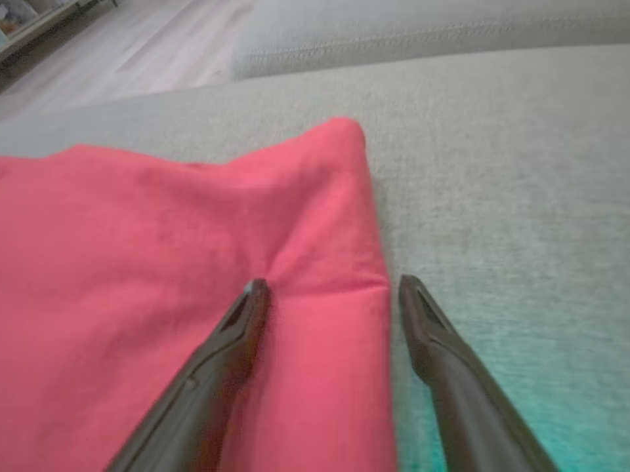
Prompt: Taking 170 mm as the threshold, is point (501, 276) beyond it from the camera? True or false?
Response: false

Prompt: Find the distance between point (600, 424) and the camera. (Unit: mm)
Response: 72

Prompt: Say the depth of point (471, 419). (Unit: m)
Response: 0.059

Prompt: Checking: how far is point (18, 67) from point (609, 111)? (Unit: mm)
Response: 2778

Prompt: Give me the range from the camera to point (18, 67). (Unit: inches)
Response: 77.2

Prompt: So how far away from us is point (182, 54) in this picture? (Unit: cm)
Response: 144.7

